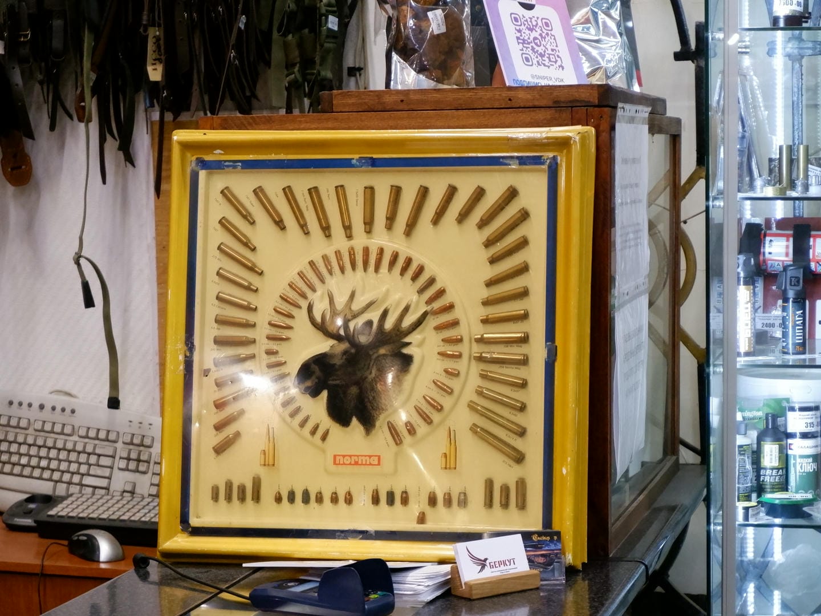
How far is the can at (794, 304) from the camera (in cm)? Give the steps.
Edge pixels: (791, 263), (795, 355)
Physical size: about 13.2 cm
Apparent size = sqrt((795 - 791)^2 + (355 - 263)^2) = 92 px
Focal length: about 1970 px
Depth = focal length * physical size / apparent size = 1970 * 13.2 / 92 = 282.7 cm
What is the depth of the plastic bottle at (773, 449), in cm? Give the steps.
Edge pixels: (770, 413), (771, 493)
Physical size: about 11.9 cm
Apparent size = sqrt((771 - 770)^2 + (493 - 413)^2) = 80 px
Depth = focal length * physical size / apparent size = 1970 * 11.9 / 80 = 293.0 cm
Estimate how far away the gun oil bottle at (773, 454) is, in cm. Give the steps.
Edge pixels: (771, 412), (770, 493)
Physical size: about 11.9 cm
Apparent size = sqrt((771 - 770)^2 + (493 - 412)^2) = 81 px
Depth = focal length * physical size / apparent size = 1970 * 11.9 / 81 = 289.4 cm
